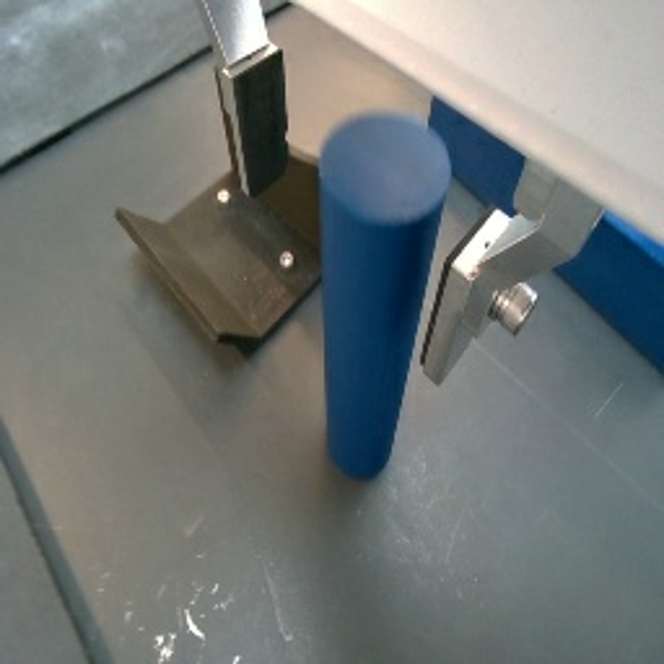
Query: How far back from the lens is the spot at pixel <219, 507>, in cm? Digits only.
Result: 22.7
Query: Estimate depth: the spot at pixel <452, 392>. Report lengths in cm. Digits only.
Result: 25.6
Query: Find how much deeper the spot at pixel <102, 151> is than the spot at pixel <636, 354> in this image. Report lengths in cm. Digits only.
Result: 10.7
